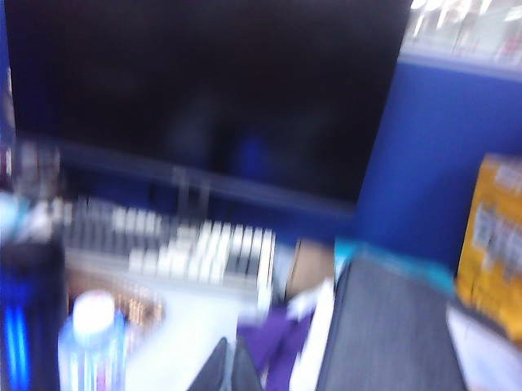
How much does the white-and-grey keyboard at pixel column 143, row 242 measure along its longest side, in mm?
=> I'd guess 380 mm.
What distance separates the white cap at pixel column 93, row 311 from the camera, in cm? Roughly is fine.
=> About 31 cm from the camera.
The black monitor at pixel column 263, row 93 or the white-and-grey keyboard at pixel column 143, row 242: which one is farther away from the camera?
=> The white-and-grey keyboard, it's more distant.
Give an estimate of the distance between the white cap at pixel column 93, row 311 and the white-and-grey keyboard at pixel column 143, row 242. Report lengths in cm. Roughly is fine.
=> 36 cm or so.
